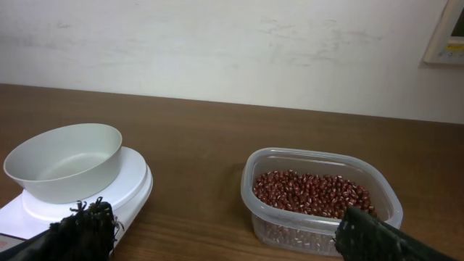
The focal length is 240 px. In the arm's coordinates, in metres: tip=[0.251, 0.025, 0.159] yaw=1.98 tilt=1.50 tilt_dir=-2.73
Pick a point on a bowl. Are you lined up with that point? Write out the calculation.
Bowl: pixel (63, 164)
Spot straight below the gripper: below the picture
Error right in the picture ≈ -0.228 m
Error up in the picture ≈ 0.188 m
Picture right, in the arm's axes = (cos(yaw), sin(yaw)) = (cos(1.98), sin(1.98)) = (-0.398, 0.917)
Picture up, in the arm's axes = (-sin(yaw), cos(yaw)) = (-0.917, -0.398)
Move = error right * picture right + error up * picture up = -0.228 * (-0.398, 0.917) + 0.188 * (-0.917, -0.398) = (-0.082, -0.284) m
Goal = tip + move = (0.251, 0.025) + (-0.082, -0.284) = (0.169, -0.259) m
Distance to move = sqrt((-0.082)^2 + (-0.284)^2) = 0.296 m
Lined up (within 0.02 m)? 0.296 >= 0.02, so no
